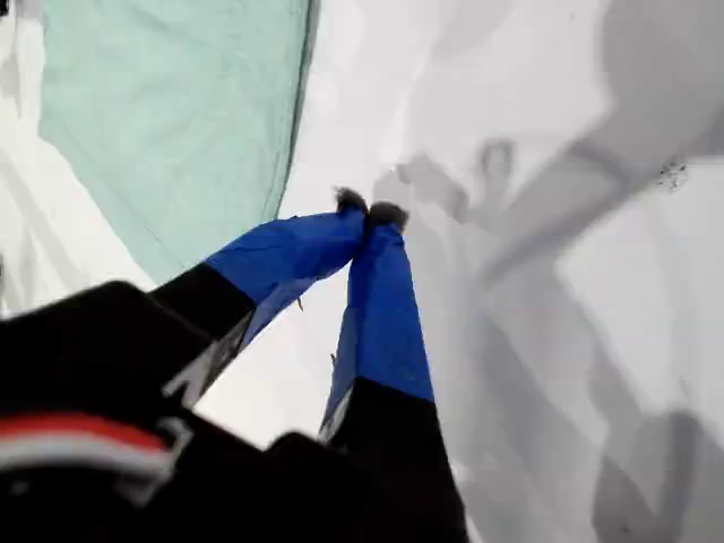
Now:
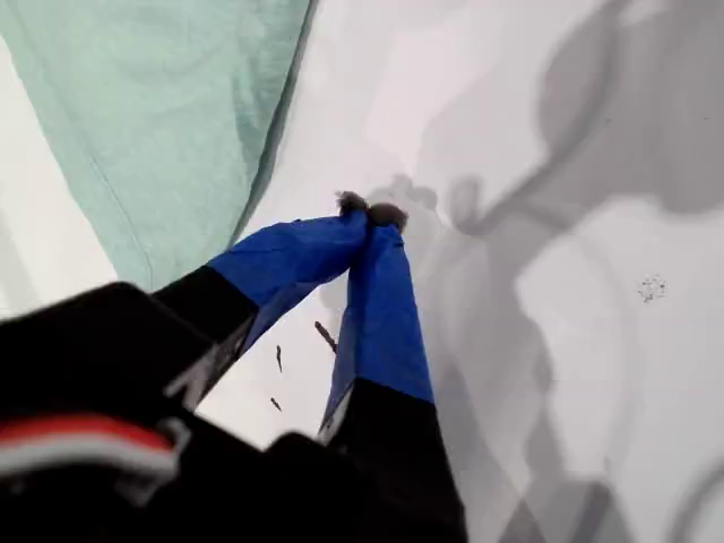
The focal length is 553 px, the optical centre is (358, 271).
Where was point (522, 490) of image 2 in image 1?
[601, 445]
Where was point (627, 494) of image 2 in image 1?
[715, 416]
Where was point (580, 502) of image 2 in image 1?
[667, 439]
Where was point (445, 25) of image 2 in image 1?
out of view
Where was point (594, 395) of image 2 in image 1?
[644, 314]
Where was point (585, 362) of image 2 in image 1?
[624, 281]
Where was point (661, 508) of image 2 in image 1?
out of view
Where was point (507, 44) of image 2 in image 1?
out of view
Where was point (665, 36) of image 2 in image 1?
out of view
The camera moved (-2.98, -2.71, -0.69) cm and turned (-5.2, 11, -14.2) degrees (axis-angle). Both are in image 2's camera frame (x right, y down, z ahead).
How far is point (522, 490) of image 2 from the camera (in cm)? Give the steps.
Match in image 1: (601, 445)
Lens distortion: small
Without the rotation = (601, 445) rotated by (5.2, -11, 14.2) degrees = (440, 421)
Shift in x = 440 - 522 = -82 px
Pixels from centre = 440 - 358 = 82 px
Depth = (focal length × move right - pixels from centre × move ahead) / shift = (553 × (-2.98) - 82 × (-0.69)) / (-82) = (-1647.94 - (-56.58)) / (-82) = -1591.36 / (-82) = 19.4 cm
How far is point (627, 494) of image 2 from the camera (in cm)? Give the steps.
Match in image 1: (715, 416)
Lens distortion: small
Without the rotation = (715, 416) rotated by (5.2, -11, 14.2) degrees = (540, 415)
Shift in x = 540 - 627 = -87 px
Pixels from centre = 540 - 358 = 182 px
Depth = (focal length × move right - pixels from centre × move ahead) / shift = (553 × (-2.98) - 182 × (-0.69)) / (-87) = (-1647.94 - (-125.58)) / (-87) = -1522.36 / (-87) = 17.5 cm
